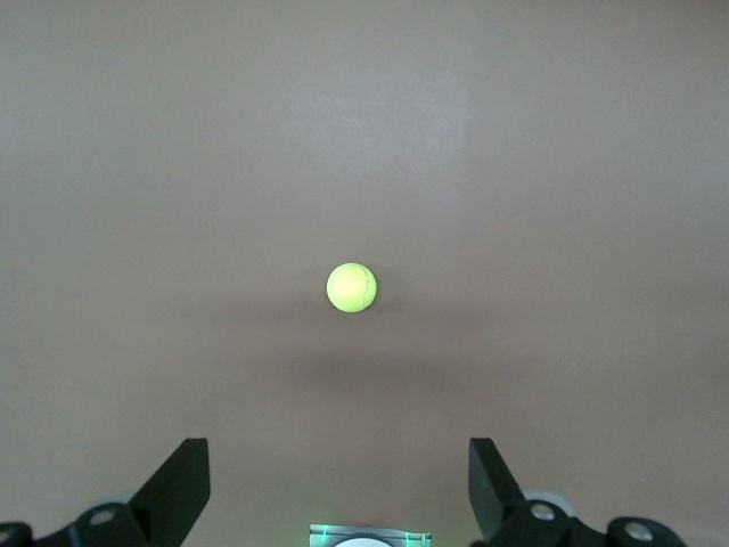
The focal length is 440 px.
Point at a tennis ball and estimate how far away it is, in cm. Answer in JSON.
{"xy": [350, 285], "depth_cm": 57.0}
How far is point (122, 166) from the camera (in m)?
0.61
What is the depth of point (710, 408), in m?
0.65
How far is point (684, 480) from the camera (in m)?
0.67
